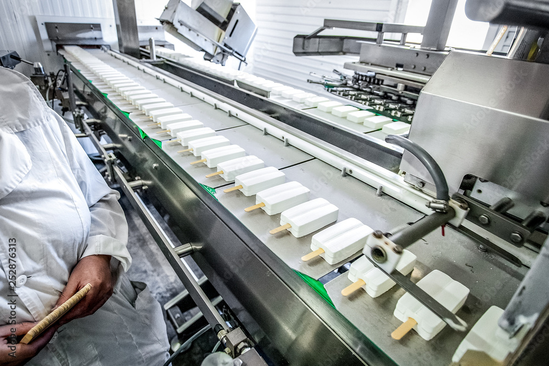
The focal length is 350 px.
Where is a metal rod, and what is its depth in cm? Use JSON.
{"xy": [168, 247], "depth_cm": 93.6}
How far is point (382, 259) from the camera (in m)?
0.53
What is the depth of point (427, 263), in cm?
69.7
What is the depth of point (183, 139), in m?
1.10
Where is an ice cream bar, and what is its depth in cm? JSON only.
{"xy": [440, 294], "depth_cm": 59.0}
